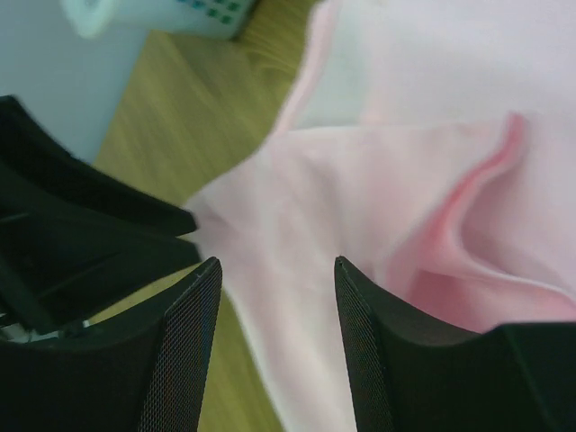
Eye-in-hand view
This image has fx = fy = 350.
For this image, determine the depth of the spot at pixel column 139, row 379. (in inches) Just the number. 2.8
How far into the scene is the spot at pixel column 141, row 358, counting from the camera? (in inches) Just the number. 2.8
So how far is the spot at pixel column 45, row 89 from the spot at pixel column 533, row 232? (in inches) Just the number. 21.2
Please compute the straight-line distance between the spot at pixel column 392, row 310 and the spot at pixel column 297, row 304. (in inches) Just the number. 5.3
